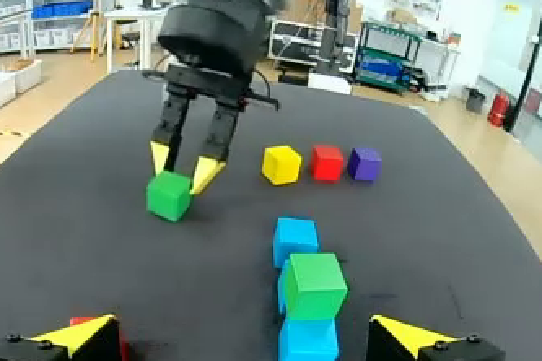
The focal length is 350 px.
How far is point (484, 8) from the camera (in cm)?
341.3
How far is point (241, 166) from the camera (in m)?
0.393
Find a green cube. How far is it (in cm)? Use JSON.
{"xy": [316, 287], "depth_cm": 18.3}
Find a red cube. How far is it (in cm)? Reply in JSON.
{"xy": [327, 160], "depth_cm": 37.8}
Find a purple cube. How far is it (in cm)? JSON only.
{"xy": [367, 163], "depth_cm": 39.2}
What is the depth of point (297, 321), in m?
0.195
